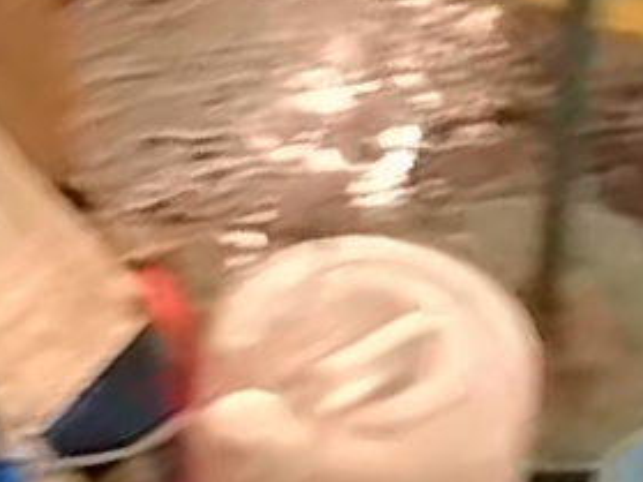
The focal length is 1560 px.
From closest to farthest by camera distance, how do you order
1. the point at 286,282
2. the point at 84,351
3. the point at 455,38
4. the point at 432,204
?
the point at 84,351 < the point at 286,282 < the point at 432,204 < the point at 455,38

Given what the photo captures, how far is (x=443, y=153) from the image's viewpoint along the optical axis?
2.088m

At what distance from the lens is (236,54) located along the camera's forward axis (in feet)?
7.045

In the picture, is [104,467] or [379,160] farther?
[379,160]

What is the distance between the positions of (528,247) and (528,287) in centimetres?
4.4

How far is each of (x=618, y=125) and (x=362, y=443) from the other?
821 millimetres

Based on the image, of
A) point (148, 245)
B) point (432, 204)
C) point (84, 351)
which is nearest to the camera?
point (84, 351)

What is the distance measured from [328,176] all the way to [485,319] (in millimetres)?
602

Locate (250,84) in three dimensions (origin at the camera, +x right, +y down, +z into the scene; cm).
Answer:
(-9.6, -21.1, 211.4)

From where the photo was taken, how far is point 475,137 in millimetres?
2112

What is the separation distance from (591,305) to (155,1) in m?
0.827

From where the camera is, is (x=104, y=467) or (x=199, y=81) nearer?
(x=104, y=467)

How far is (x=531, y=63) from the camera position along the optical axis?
2161mm

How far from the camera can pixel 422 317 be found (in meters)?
1.371

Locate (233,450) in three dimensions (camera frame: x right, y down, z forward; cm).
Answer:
(-7.6, 18.3, 135.4)

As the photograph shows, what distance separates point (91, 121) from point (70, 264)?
3.605 feet

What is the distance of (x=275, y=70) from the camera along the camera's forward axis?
2148 mm

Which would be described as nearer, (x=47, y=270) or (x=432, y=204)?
(x=47, y=270)

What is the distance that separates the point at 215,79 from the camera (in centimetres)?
209.9

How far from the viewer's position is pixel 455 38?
2182 millimetres

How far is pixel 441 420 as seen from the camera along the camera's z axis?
1.398 meters

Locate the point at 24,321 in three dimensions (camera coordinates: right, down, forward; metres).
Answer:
(-0.179, 0.048, 0.935)

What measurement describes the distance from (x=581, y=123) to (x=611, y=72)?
7.6 centimetres
